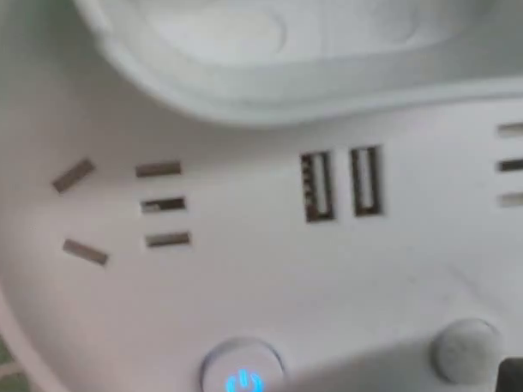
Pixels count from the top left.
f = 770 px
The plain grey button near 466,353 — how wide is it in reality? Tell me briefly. The estimated width of the plain grey button near 466,353 is 13 mm.
